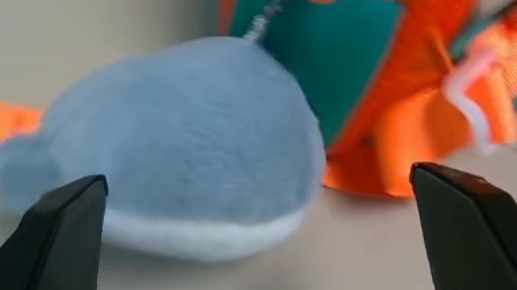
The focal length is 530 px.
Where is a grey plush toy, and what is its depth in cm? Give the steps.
Position in the image: (176, 145)
Opposite edges: (119, 62), (175, 258)
Size in pixels = √((175 - 119)² + (258 - 62)²) = 204 px
Actual size ≈ 6.2 cm
Depth = focal length × actual size / size in pixels = 530 × 6.2 / 204 = 16.1 cm
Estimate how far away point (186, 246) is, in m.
0.155
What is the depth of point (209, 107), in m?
0.153
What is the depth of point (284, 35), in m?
0.175
